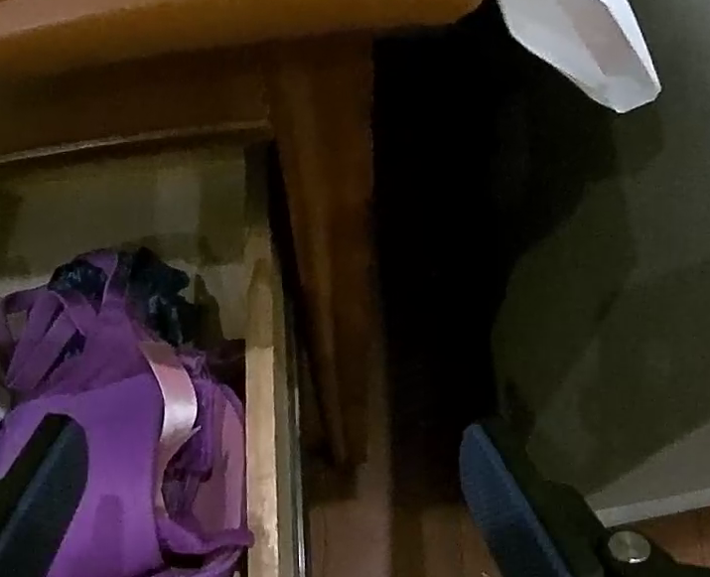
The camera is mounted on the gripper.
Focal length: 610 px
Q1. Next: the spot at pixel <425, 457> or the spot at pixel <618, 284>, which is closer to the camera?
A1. The spot at pixel <618, 284> is closer.

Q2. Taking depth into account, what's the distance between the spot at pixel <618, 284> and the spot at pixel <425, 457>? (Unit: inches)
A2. Straight line: 13 inches.

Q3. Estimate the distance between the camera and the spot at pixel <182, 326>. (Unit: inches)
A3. That's 11 inches.

